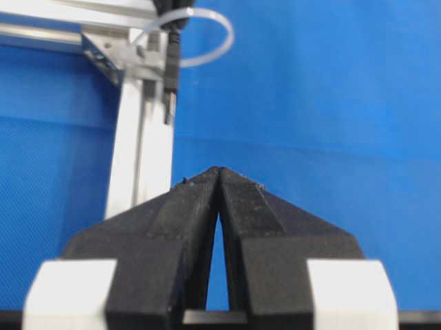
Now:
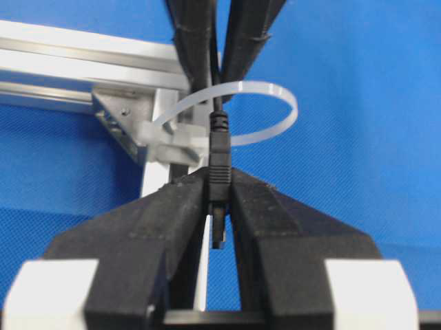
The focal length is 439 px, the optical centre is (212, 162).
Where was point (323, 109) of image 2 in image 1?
[265, 54]
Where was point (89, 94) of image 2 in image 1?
[79, 35]
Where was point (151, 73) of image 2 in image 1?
[125, 17]
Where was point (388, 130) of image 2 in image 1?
[317, 70]
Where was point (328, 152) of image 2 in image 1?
[268, 84]
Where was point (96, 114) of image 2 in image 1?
[85, 52]
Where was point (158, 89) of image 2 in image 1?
[131, 29]
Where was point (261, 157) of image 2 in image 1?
[215, 87]
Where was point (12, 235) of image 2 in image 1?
[21, 137]
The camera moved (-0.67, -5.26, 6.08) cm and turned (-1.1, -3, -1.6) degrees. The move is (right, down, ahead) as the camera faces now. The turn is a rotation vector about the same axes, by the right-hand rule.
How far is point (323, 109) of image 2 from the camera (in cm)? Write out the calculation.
In image 1: (265, 54)
Lens distortion: small
Corrected for the turn = (265, 54) rotated by (1.1, 3, 1.6) degrees = (292, 46)
Disparity in y = 46 − 109 = -63 px
Pixels from centre = 46 − 162 = -116 px
Depth = (focal length × move down − pixels from centre × move ahead) / disparity = (439 × (-5.26) − (-116) × 6.08) / (-63) = (-2309.14 − (-705.28)) / (-63) = -1603.86 / (-63) = 25.5 cm
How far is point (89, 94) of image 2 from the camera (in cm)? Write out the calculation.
In image 1: (79, 35)
Lens distortion: small
Corrected for the turn = (79, 35) rotated by (1.1, 3, 1.6) degrees = (107, 24)
Disparity in y = 24 − 94 = -70 px
Pixels from centre = 24 − 162 = -138 px
Depth = (focal length × move down − pixels from centre × move ahead) / disparity = (439 × (-5.26) − (-138) × 6.08) / (-70) = (-2309.14 − (-839.04)) / (-70) = -1470.1 / (-70) = 21.0 cm
